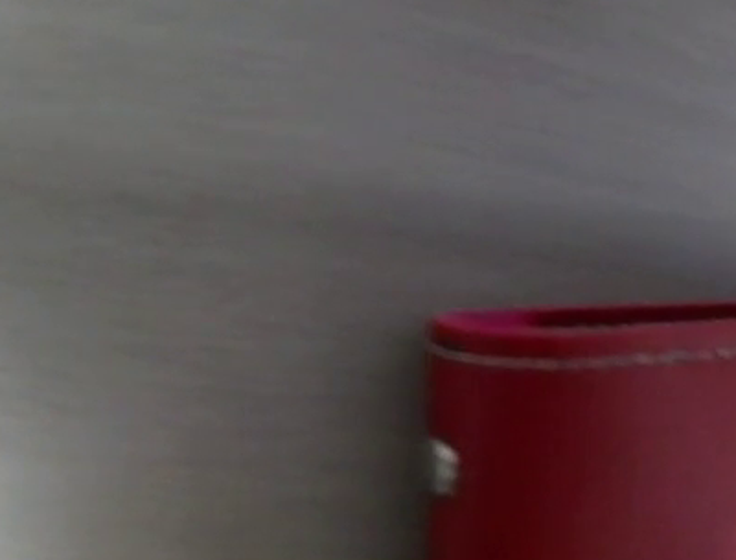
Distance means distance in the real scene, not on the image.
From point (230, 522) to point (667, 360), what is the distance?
5.5 centimetres

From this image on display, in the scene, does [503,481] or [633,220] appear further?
[633,220]

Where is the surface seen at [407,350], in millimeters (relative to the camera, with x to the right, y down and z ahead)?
(5, 8, 93)

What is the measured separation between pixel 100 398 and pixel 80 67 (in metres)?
0.04

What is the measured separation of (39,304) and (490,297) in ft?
0.18

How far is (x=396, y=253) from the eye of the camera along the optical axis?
0.09 metres

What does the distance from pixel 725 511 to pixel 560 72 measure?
0.194 ft

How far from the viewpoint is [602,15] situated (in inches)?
3.77

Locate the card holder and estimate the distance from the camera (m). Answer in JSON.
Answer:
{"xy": [659, 516], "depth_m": 0.082}

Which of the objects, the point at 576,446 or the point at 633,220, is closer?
the point at 576,446

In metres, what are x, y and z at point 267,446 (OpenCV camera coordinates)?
(-0.012, 0.019, 0.091)

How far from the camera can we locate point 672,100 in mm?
99

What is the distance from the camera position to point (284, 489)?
91 millimetres

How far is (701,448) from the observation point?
0.08 m

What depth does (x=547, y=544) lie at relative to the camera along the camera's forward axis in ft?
0.26

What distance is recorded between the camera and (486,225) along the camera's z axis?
0.310 feet

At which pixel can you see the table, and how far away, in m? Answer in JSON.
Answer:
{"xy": [50, 238], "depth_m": 0.083}

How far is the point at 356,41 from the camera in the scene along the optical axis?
8.9 cm
